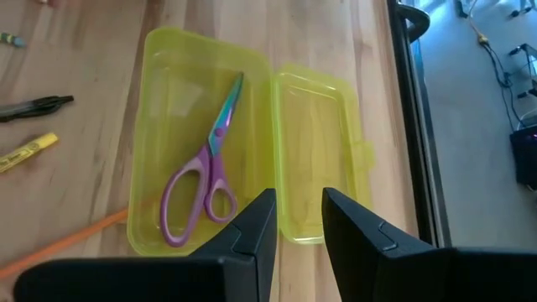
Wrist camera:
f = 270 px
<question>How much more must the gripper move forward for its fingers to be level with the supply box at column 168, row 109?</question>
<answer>19.4 centimetres</answer>
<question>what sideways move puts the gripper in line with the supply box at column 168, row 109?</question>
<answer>left: 12.5 centimetres</answer>
